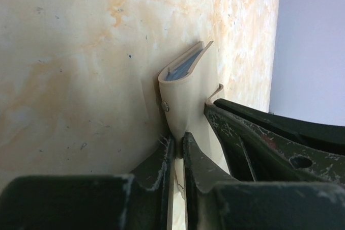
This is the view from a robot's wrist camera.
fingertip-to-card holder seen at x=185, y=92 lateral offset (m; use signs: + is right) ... +0.004
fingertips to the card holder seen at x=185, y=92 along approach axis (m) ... 0.005
